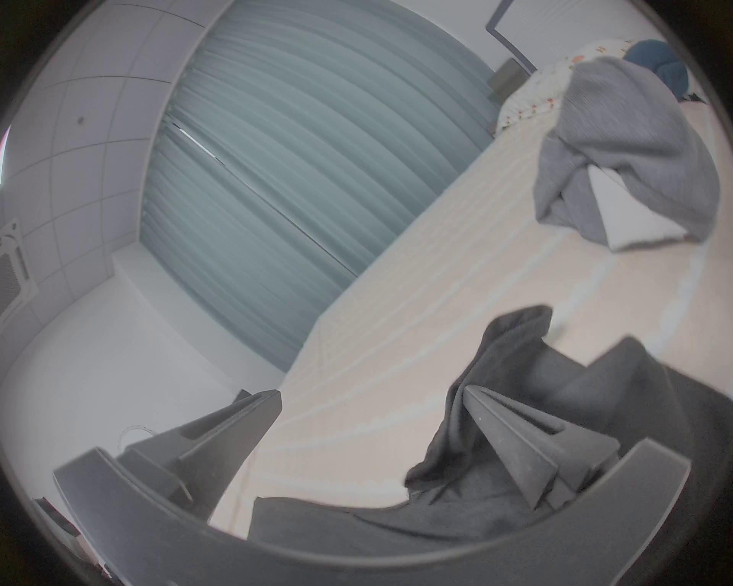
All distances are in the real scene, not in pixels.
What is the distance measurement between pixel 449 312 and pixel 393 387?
0.13 meters

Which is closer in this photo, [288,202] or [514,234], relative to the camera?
[514,234]

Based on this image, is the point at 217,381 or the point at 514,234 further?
the point at 217,381

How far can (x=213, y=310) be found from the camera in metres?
1.90

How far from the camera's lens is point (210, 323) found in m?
1.84

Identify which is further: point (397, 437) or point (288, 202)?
point (288, 202)

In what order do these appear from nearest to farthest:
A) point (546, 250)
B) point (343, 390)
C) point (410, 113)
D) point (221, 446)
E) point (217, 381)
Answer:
1. point (221, 446)
2. point (546, 250)
3. point (343, 390)
4. point (410, 113)
5. point (217, 381)

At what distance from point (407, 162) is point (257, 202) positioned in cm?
110.7

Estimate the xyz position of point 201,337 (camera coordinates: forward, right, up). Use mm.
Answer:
(1687, -1744, -469)

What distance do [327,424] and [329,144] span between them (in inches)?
55.26

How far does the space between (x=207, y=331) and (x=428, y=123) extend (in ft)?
8.79

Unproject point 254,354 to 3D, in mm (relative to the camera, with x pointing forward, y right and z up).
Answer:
(2103, -1331, -731)

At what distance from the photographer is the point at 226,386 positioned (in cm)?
174.5

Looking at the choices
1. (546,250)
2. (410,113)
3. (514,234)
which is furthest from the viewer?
(410,113)

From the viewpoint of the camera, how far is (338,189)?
119.9cm

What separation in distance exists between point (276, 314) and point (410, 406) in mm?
1852

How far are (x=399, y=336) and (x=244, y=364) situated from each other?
2270 mm

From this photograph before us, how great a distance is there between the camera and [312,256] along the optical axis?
1.46m

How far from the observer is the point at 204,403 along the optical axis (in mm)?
1535

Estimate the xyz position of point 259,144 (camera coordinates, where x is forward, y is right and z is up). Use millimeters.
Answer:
(1080, -752, 1048)

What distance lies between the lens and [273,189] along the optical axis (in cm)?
124.3

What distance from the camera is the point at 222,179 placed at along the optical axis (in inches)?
47.56

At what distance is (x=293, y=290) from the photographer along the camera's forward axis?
163.9 centimetres
